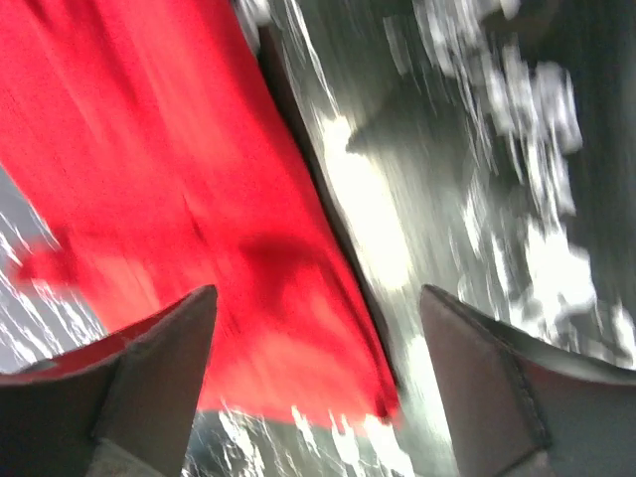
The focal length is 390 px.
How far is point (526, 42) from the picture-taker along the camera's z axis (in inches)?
5.57

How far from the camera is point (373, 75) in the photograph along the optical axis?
167 millimetres

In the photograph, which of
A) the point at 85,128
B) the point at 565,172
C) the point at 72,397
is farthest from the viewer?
the point at 85,128

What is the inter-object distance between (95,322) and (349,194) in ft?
1.044

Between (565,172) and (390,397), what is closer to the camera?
(565,172)

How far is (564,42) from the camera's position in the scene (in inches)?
5.41

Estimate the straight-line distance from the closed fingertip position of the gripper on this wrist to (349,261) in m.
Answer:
0.079

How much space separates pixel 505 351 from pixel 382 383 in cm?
19.4

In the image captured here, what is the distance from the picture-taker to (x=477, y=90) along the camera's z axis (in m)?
0.156

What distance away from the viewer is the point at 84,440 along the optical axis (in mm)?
67

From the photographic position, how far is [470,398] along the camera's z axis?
101 mm

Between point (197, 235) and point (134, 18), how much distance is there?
0.121 metres

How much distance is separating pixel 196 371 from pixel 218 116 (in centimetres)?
12.7

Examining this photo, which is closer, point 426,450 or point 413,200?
point 413,200

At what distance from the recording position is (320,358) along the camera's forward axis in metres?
0.261

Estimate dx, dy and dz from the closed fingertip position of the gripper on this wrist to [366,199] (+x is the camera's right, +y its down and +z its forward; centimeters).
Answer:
(2.4, -4.2, 5.1)

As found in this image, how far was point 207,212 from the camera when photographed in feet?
0.760

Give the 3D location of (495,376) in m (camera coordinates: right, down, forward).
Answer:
(0.039, 0.030, 0.086)

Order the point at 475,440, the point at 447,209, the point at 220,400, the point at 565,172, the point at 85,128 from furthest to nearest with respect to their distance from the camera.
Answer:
1. the point at 220,400
2. the point at 85,128
3. the point at 447,209
4. the point at 565,172
5. the point at 475,440

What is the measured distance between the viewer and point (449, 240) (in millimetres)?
196

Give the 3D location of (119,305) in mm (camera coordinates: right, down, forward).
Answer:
(-164, 51, 313)

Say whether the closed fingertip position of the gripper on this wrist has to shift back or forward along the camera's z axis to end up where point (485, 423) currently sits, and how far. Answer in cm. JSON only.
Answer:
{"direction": "back", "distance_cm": 5.7}

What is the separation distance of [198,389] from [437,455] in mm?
241

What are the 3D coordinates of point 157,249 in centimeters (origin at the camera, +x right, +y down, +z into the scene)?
(-11.3, 0.5, 26.7)

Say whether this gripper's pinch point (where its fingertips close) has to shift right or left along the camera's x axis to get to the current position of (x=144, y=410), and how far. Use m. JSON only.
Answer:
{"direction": "left", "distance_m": 0.039}

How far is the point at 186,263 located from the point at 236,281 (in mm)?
39

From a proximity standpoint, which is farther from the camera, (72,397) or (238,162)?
(238,162)
